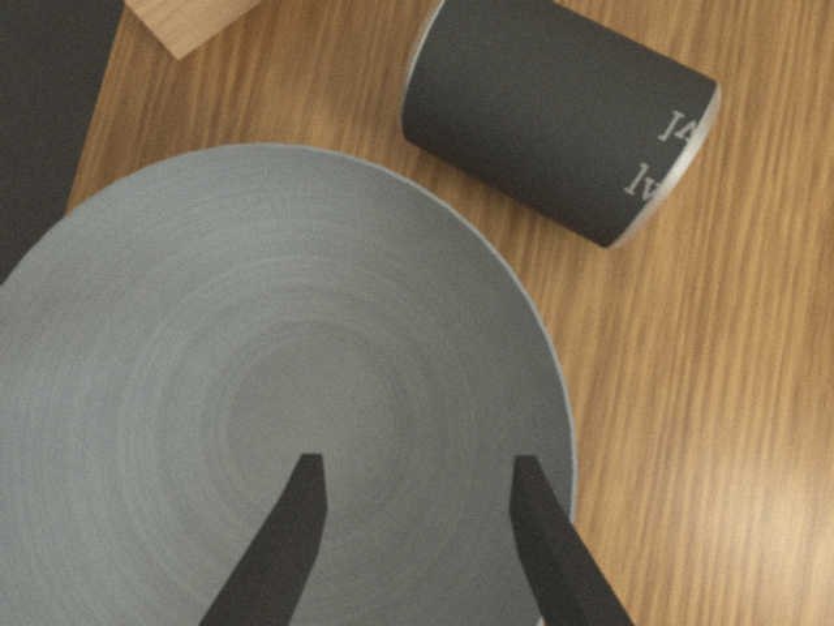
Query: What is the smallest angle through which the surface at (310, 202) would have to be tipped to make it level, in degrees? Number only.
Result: 58
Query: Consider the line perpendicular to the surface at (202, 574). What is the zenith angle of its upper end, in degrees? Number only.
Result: 38
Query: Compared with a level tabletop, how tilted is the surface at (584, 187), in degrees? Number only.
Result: 53
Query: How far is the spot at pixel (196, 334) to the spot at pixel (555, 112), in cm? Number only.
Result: 18.2
